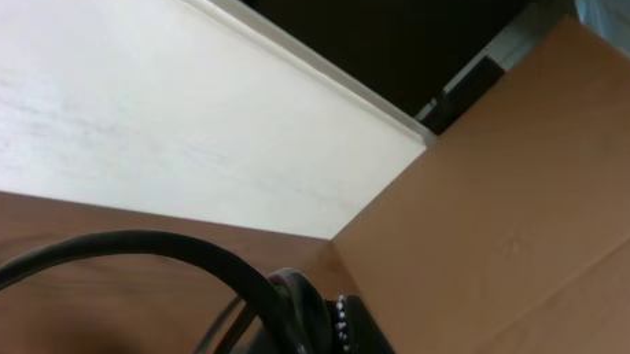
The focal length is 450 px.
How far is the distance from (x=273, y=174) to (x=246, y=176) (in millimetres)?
60

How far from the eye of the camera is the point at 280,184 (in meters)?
0.889

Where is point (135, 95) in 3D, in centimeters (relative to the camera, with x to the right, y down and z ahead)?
(-23.4, -10.6, 57.7)

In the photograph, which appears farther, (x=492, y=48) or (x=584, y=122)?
(x=492, y=48)

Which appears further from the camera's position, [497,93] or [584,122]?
[497,93]

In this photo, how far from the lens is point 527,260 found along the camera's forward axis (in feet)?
2.954

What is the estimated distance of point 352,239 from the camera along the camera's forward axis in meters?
1.160

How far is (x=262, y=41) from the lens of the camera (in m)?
0.613

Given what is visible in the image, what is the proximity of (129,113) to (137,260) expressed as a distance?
227mm

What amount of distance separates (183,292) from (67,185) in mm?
231

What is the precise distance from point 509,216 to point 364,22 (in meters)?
0.545

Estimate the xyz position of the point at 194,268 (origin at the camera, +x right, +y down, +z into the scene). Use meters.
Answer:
(-0.202, 0.152, 0.753)

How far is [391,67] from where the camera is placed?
3.475 feet

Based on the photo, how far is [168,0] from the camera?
0.504 m

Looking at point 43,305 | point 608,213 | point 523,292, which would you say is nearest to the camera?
point 43,305

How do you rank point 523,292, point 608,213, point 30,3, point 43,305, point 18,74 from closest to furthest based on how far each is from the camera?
1. point 30,3
2. point 18,74
3. point 43,305
4. point 608,213
5. point 523,292

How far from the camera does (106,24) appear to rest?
490 millimetres

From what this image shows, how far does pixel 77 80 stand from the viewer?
523 mm

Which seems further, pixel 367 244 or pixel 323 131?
pixel 367 244

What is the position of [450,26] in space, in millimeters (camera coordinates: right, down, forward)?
(319, -353, 1031)

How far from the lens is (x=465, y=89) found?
105.5cm

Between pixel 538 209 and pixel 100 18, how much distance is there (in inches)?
33.20

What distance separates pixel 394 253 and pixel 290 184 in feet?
1.118
